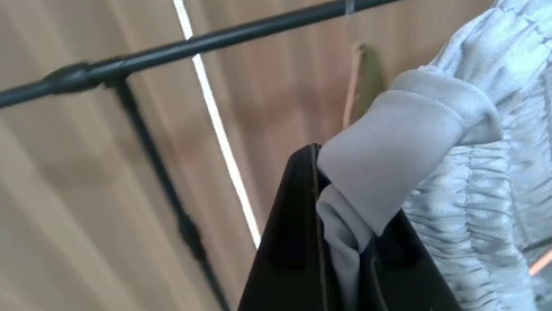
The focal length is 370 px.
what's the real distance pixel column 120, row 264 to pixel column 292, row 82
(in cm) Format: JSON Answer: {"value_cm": 62.6}
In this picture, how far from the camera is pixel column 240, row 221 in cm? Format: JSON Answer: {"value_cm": 91.9}
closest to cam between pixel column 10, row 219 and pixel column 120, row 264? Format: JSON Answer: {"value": "pixel column 10, row 219"}
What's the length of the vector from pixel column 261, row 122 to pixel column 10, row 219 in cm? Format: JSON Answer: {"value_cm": 56.8}
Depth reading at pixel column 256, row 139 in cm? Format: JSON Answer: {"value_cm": 80.9}
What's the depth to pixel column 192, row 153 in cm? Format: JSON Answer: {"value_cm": 79.6}
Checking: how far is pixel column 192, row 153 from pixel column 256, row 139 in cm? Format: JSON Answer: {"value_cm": 14.0}
